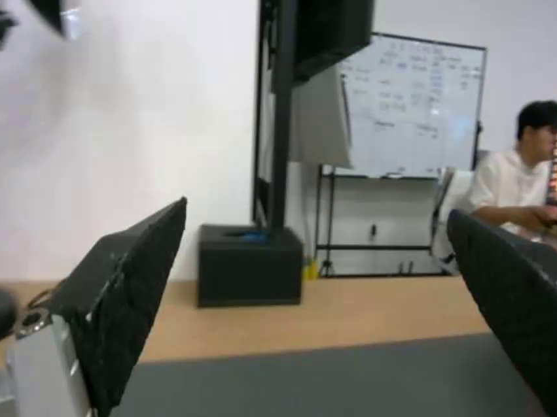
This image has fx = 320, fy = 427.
Input: What's the distance to the small black box at (x=249, y=264) from the camera position? I need it in cm.
Output: 59.9
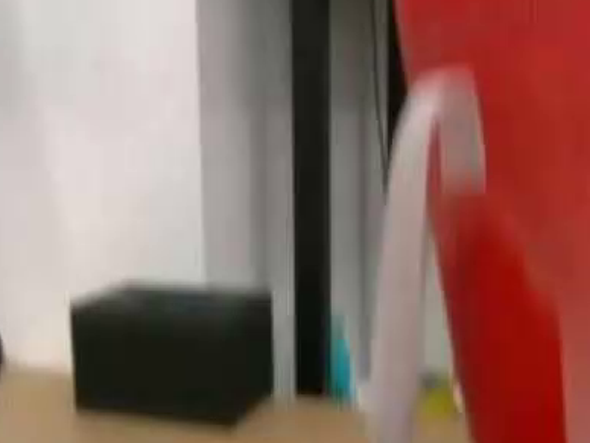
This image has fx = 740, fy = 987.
Input: What's the distance to the white handle at (x=414, y=290) from the camera position? I need it in cm.
Output: 28.1
